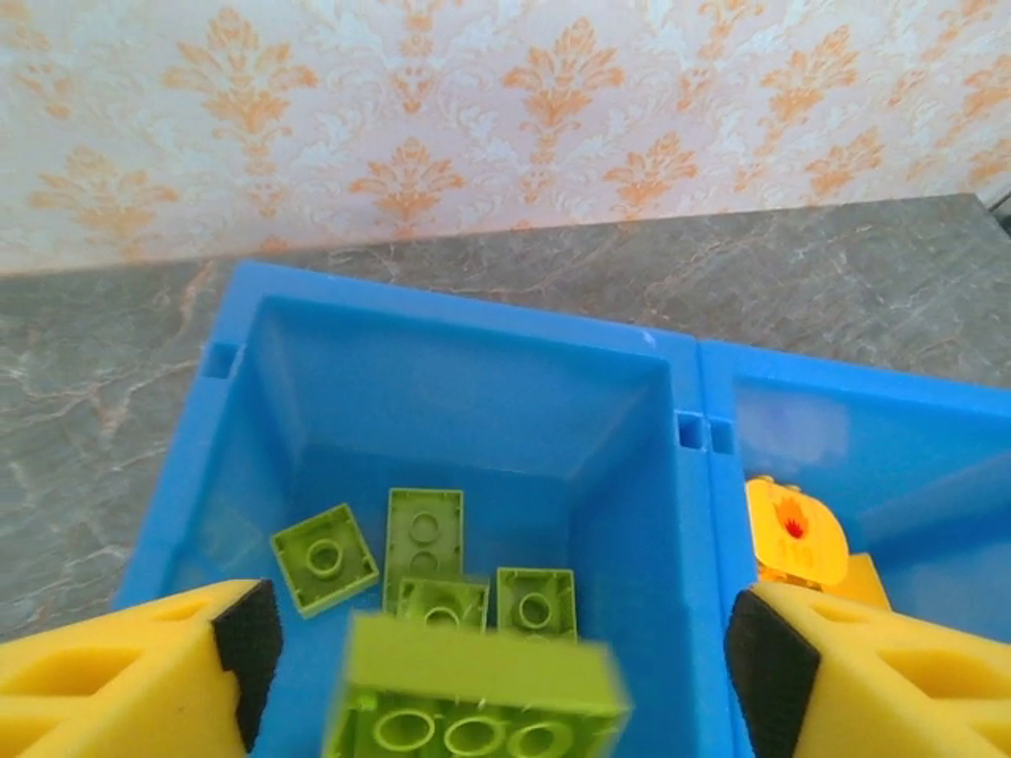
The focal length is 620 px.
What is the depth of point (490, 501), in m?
0.283
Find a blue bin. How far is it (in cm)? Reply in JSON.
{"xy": [342, 390], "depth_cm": 23.4}
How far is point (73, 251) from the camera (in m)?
0.306
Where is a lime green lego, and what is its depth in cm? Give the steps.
Position in the image: (324, 556)
Edges: (285, 579), (365, 542)
Apparent size = √((365 − 285)² + (579 − 542)²) = 88 px
Actual size ≈ 3.3 cm
Distance = focal length × actual size / apparent size = 620 × 3.3 / 88 = 23.2 cm
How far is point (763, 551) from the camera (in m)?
0.248
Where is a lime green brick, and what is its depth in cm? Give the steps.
Position in the image: (433, 600)
Edges: (398, 596), (487, 606)
Apparent size = √((487 − 398)² + (606 − 596)²) = 90 px
Actual size ≈ 3.5 cm
Distance = focal length × actual size / apparent size = 620 × 3.5 / 90 = 24.1 cm
